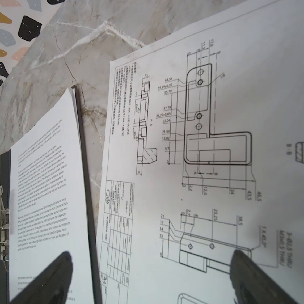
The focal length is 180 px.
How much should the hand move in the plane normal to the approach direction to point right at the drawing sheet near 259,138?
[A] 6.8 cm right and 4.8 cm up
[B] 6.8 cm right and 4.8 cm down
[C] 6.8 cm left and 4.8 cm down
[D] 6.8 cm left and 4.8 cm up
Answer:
A
